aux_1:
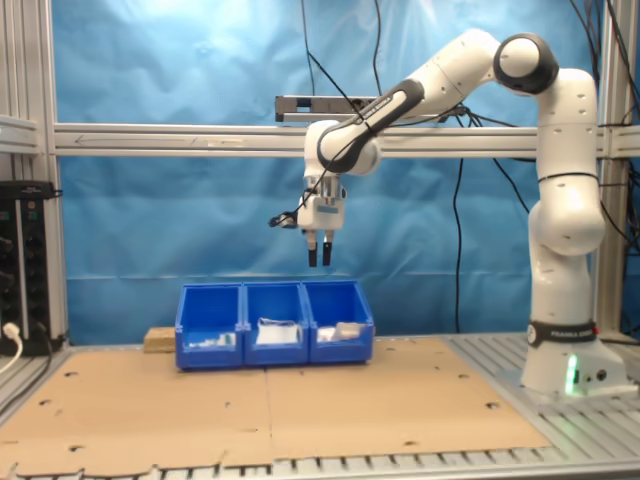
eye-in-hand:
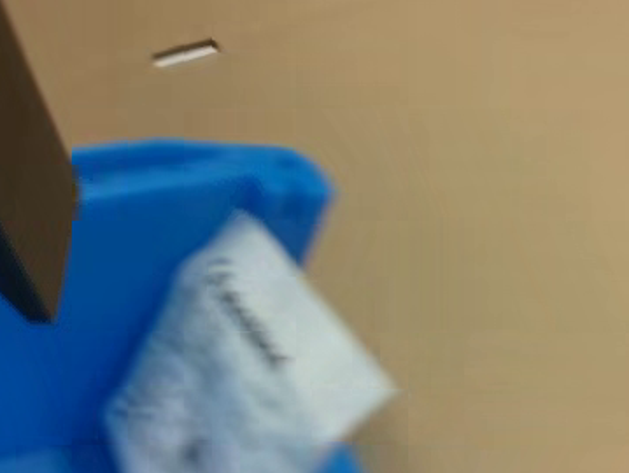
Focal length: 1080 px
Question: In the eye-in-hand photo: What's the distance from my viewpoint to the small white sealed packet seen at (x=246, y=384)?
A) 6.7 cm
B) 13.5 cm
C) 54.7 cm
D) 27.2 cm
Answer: D) 27.2 cm

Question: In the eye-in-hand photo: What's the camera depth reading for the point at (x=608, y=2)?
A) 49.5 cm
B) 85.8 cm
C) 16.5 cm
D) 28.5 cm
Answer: A) 49.5 cm

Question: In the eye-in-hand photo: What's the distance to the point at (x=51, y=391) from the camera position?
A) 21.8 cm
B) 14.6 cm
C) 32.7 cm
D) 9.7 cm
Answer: C) 32.7 cm

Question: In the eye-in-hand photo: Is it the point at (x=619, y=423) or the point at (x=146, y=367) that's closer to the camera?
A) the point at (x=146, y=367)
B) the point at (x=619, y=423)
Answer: A) the point at (x=146, y=367)

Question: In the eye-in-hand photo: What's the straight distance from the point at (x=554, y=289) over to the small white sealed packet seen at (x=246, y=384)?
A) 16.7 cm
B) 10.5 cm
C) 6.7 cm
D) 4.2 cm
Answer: A) 16.7 cm

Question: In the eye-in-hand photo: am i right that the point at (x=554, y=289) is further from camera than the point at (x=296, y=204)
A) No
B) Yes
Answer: B) Yes

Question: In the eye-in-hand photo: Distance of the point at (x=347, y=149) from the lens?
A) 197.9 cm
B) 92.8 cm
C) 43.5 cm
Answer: C) 43.5 cm

